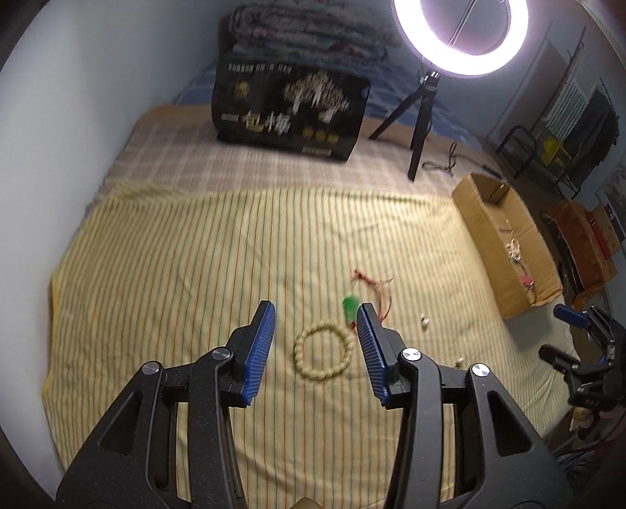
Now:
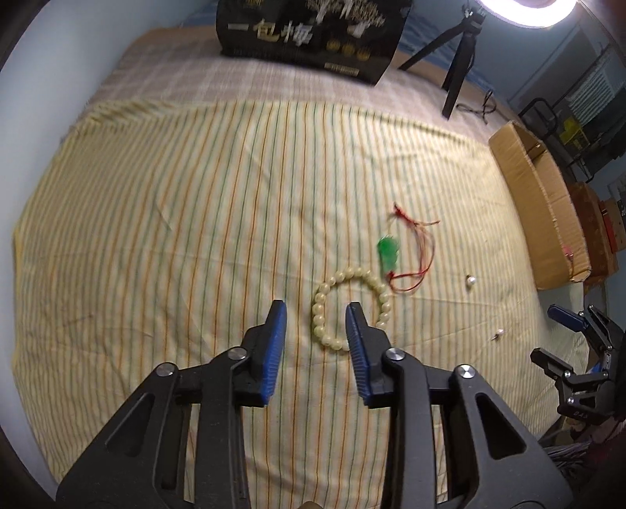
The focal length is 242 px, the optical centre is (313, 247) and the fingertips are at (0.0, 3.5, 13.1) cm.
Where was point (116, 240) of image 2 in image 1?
[150, 300]
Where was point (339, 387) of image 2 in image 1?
[317, 405]
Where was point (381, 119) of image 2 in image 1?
[349, 196]
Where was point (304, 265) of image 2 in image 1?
[288, 319]
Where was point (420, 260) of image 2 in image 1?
[378, 310]
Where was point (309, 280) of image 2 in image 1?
[292, 330]
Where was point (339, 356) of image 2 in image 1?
[316, 383]
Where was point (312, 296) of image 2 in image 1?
[294, 341]
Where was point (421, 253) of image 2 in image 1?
[379, 305]
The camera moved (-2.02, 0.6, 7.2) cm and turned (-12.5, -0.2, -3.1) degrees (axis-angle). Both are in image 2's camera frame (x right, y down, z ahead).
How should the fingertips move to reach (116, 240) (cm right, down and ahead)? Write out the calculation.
Match in image 1: (150, 300)
Lens distortion: too large to triangulate
Depth ~ 13.9 cm
Right of the camera ~ -15.1 cm
Down from the camera ~ -0.5 cm
Offset = (right, down, depth) - fingertips = (-15.1, -0.5, 13.9) - (0.0, 3.5, 13.1) = (-15.1, -4.0, 0.8) cm
Would closing now pinch that exact spot? no
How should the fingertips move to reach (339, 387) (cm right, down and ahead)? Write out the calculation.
Match in image 1: (317, 405)
Lens distortion: too large to triangulate
Depth ~ 14.7 cm
Right of the camera ~ 1.8 cm
Down from the camera ~ 9.7 cm
Offset = (right, down, depth) - fingertips = (1.8, 9.7, 14.7) - (0.0, 3.5, 13.1) = (1.8, 6.2, 1.6) cm
Would closing now pinch that exact spot? no
